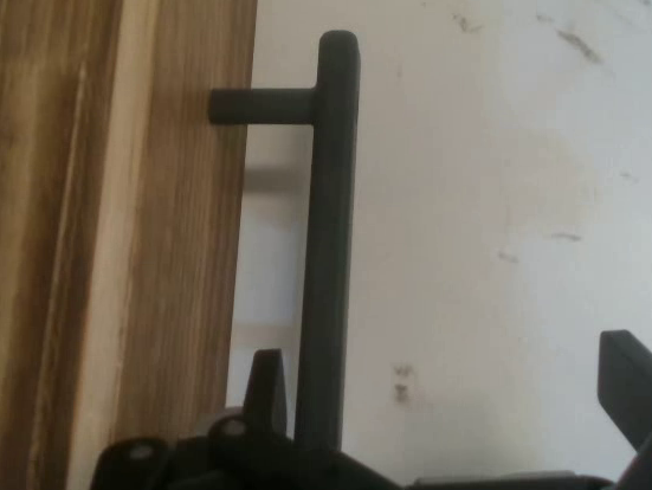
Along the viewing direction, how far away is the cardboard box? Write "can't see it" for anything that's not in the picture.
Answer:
can't see it
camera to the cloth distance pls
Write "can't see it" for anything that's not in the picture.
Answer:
can't see it
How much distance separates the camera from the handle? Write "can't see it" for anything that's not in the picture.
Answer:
Roughly 10.4 in
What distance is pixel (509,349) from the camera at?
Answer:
Roughly 11.8 in
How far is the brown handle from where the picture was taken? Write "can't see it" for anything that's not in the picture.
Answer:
can't see it
